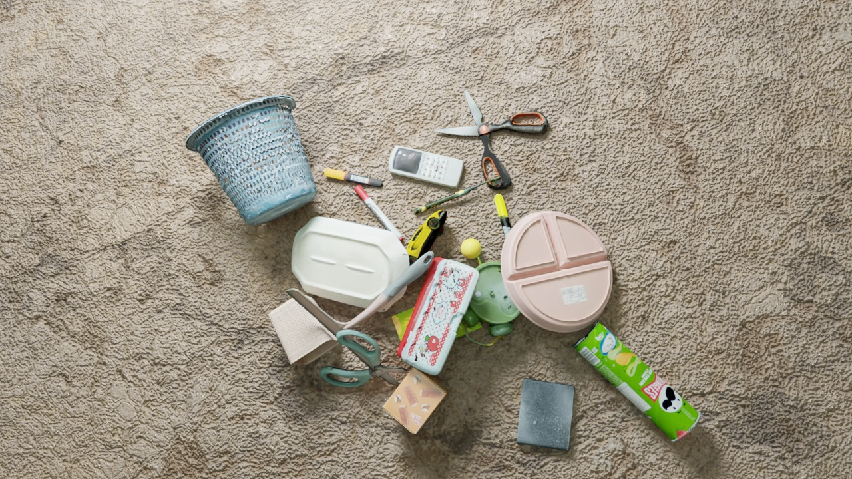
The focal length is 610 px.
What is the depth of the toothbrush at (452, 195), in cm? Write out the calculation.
Edges: (413, 212), (500, 176)
True size parallel to the image plane ~ 18.6 cm
Size in pixels = sqrt((500 - 413)**2 + (212 - 176)**2) = 94 px
Depth = focal length * true size / size in pixels = 610 * 18.6 / 94 = 120.7 cm
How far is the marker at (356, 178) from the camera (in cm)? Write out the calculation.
Edges: (323, 172), (382, 183)
True size parallel to the image plane ~ 12.3 cm
Size in pixels = sqrt((382 - 323)**2 + (183 - 172)**2) = 60 px
Depth = focal length * true size / size in pixels = 610 * 12.3 / 60 = 125.0 cm
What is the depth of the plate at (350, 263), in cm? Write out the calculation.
Edges: (294, 237), (408, 267)
True size parallel to the image plane ~ 22.8 cm
Size in pixels = sqrt((408 - 294)**2 + (267 - 237)**2) = 118 px
Depth = focal length * true size / size in pixels = 610 * 22.8 / 118 = 117.9 cm
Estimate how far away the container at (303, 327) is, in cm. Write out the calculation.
Edges: (281, 304), (317, 358)
True size parallel to the image plane ~ 12.6 cm
Size in pixels = sqrt((317 - 281)**2 + (358 - 304)**2) = 65 px
Depth = focal length * true size / size in pixels = 610 * 12.6 / 65 = 118.2 cm
